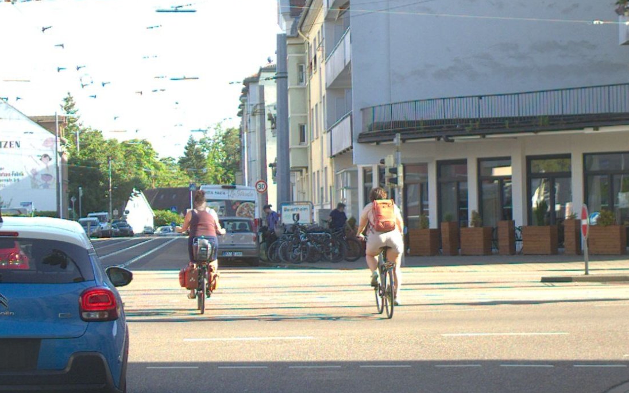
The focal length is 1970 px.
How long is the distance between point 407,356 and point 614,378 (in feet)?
9.49

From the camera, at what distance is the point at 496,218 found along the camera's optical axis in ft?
192

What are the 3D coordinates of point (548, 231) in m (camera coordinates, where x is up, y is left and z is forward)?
(-1.00, -6.73, 56.81)

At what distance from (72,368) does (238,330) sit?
507 inches

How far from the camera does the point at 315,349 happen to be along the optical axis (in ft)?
69.4

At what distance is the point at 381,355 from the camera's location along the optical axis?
20278mm

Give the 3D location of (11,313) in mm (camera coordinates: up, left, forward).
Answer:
(-723, 1888, 12203)

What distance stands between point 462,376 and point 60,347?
6.68 meters

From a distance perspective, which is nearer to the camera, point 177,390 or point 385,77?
point 177,390

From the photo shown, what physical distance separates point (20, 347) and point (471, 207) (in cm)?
5220

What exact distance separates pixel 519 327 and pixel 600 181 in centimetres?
3520

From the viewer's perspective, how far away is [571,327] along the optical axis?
24620 mm

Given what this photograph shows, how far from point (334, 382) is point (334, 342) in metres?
4.79

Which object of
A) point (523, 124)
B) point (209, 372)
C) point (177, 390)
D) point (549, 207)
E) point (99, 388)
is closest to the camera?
point (99, 388)

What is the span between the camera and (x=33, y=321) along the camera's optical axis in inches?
483

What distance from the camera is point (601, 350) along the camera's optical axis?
20.8 m

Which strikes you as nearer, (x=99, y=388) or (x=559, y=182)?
(x=99, y=388)

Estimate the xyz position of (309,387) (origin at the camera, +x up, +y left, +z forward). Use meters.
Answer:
(-1.64, 0.04, 17.01)

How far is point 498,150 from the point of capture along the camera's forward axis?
62570 mm

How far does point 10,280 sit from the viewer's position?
486 inches

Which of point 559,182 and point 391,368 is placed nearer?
point 391,368

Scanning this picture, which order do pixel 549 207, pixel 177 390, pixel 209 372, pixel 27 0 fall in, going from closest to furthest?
1. pixel 177 390
2. pixel 209 372
3. pixel 27 0
4. pixel 549 207

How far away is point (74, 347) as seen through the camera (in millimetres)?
12275
